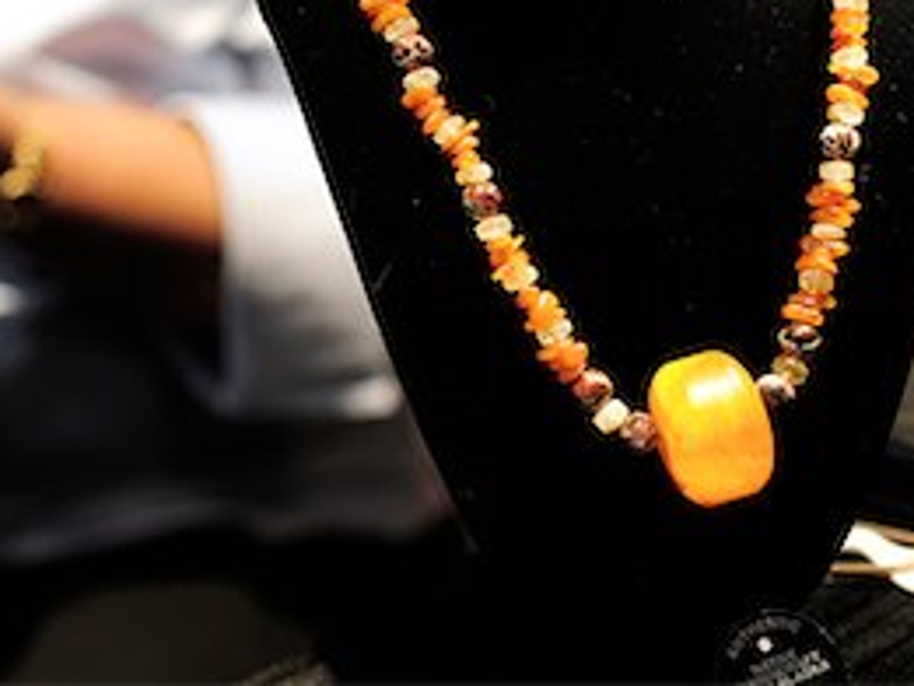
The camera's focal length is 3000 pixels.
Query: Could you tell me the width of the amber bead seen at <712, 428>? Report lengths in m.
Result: 0.034 m.
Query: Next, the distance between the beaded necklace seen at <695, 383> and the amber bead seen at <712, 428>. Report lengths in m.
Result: 0.015 m.
